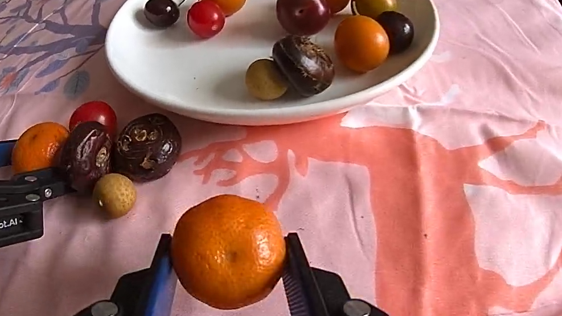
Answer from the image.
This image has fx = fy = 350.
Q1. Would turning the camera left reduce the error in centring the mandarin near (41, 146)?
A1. yes

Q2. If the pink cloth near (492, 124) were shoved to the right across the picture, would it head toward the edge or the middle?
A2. the edge

